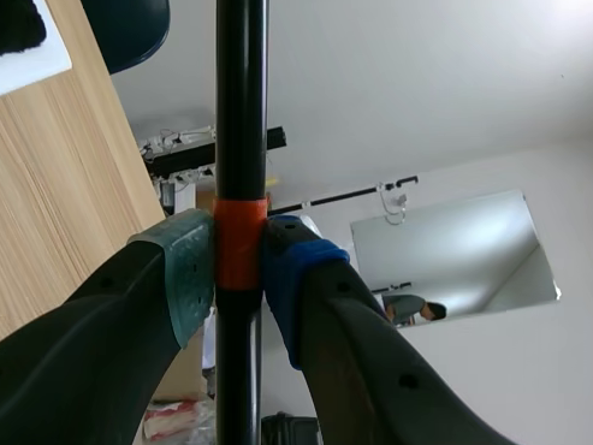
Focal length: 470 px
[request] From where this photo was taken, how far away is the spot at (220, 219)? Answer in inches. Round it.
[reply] The spot at (220, 219) has a depth from the camera of 5 inches.
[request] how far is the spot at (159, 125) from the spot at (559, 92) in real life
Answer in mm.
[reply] Between the spot at (559, 92) and the spot at (159, 125), the distance is 1784 millimeters.
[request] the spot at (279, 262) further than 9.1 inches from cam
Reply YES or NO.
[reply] NO
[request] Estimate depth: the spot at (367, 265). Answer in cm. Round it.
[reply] From the viewpoint of this photo, the spot at (367, 265) is 252 centimeters away.
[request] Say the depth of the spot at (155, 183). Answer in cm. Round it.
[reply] The spot at (155, 183) lies at roughly 220 centimeters from the camera.
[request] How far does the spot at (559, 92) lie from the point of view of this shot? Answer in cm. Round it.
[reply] Measured from the camera, the spot at (559, 92) is 213 centimeters away.
